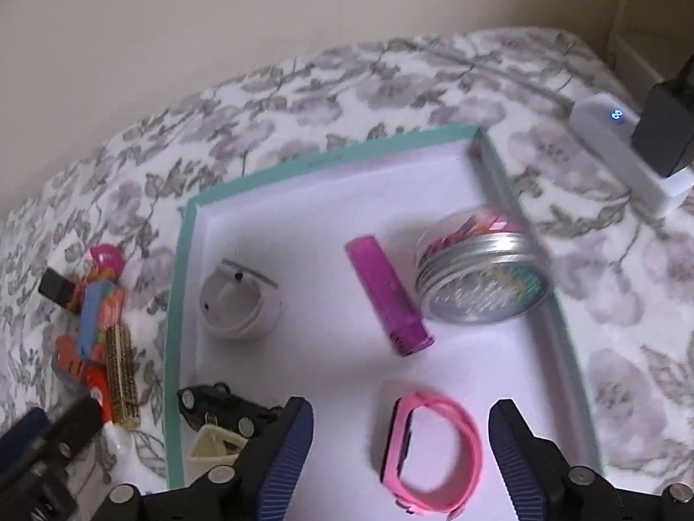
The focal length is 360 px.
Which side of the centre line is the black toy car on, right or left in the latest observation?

left

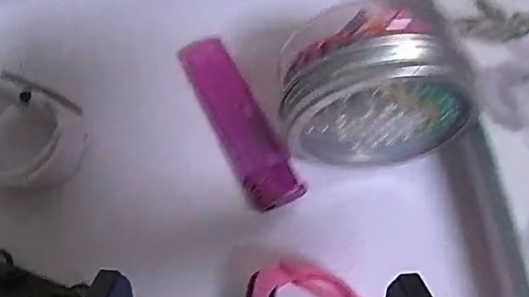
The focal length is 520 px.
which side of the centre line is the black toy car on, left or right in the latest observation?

left

